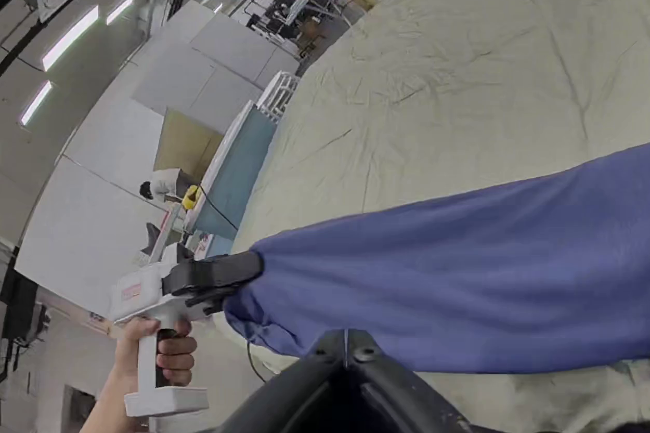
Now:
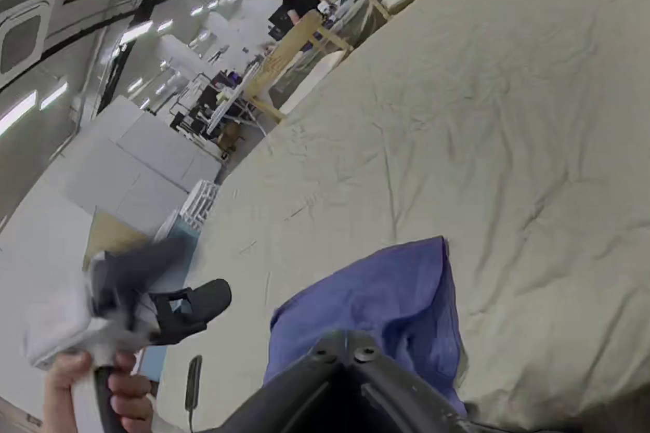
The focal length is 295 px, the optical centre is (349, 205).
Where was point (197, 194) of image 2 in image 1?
[275, 86]
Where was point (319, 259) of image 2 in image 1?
[454, 153]
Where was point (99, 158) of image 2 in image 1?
[170, 61]
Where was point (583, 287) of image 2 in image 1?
out of view
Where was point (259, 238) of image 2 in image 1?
[355, 127]
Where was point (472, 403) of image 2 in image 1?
out of view
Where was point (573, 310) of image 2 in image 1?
out of view
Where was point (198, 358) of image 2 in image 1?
hidden
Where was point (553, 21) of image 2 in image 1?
out of view
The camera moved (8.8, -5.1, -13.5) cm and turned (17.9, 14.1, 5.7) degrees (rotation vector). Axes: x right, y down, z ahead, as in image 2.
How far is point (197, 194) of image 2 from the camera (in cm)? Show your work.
Match in image 1: (275, 86)
Lens distortion: too large to triangulate
Depth by eye ≈ 158.5 cm
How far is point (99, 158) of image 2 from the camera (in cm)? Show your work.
Match in image 1: (170, 61)
Lens distortion: too large to triangulate
Depth by eye ≈ 319.0 cm
